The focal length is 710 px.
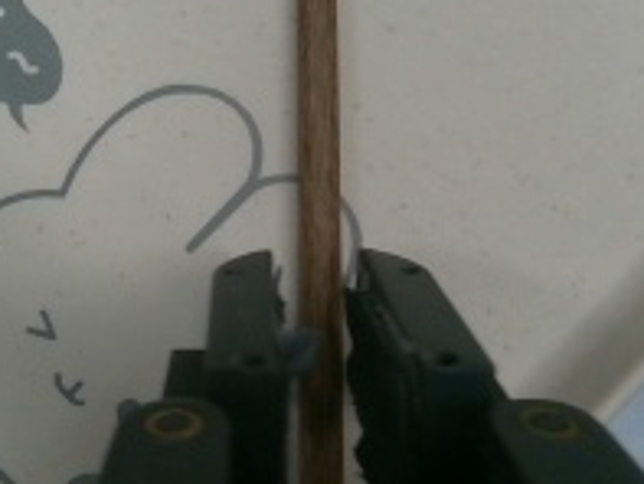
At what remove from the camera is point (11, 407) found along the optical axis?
0.11 metres

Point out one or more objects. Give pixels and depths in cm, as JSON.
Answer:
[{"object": "chopstick", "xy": [318, 125], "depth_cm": 12.0}, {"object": "tray", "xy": [576, 93], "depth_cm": 12.7}]

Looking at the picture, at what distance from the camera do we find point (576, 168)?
0.13 meters

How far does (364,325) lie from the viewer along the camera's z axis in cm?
8.9

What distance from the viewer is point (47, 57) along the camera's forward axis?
11.9cm

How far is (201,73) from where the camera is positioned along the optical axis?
121 millimetres

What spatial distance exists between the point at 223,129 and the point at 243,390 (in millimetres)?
58

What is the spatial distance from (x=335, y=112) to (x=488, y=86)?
27mm

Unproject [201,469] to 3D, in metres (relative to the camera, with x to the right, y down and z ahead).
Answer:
(-0.011, 0.021, 0.063)

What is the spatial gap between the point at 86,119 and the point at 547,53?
0.08 meters

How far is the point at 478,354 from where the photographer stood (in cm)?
7.8

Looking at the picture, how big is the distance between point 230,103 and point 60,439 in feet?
0.21

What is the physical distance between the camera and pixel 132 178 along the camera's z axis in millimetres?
118

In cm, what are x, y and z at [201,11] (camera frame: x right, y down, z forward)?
(-2.1, -4.0, 12.2)

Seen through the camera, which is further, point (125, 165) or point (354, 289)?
point (125, 165)

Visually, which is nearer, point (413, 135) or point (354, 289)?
point (354, 289)

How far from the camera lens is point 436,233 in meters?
0.12
